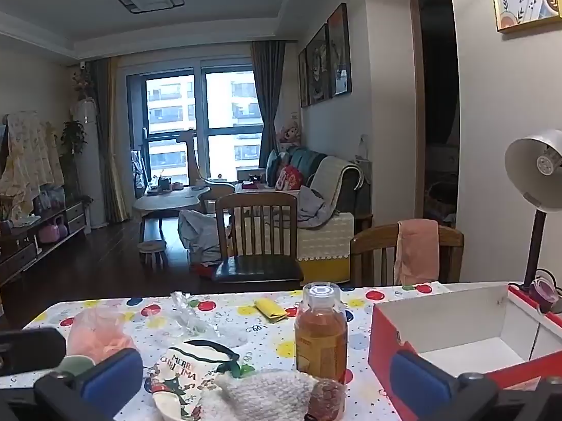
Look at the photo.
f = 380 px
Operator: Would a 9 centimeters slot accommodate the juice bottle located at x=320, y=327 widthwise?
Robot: Yes
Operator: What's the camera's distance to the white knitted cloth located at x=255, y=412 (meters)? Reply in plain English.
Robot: The distance from the camera to the white knitted cloth located at x=255, y=412 is 0.427 meters.
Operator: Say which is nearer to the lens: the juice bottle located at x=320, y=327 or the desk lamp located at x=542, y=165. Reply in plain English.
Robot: Of the juice bottle located at x=320, y=327 and the desk lamp located at x=542, y=165, the one in front from the camera's view is the juice bottle.
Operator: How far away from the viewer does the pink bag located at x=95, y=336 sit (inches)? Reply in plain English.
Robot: Measured from the camera, the pink bag located at x=95, y=336 is 21.9 inches away.
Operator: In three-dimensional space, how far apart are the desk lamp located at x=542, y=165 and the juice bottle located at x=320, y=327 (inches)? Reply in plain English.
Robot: The vector from the desk lamp located at x=542, y=165 to the juice bottle located at x=320, y=327 has a length of 18.1 inches.
